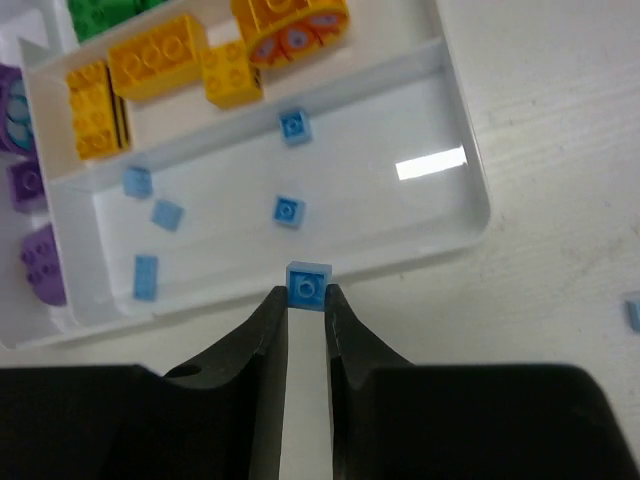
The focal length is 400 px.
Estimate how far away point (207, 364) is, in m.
0.077
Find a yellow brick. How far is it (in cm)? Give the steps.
Position in the image: (232, 82)
Opposite edges: (203, 80), (257, 70)
Span in the image = sqrt((257 - 203)^2 + (80 - 70)^2) = 55 px
Real span: about 3.3 cm
Depth = focal length * real span / span in the image = 400 * 3.3 / 55 = 24.0 cm
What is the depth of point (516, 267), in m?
0.215
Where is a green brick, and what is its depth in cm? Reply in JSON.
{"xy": [94, 17], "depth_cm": 27.2}
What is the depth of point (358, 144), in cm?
23.6
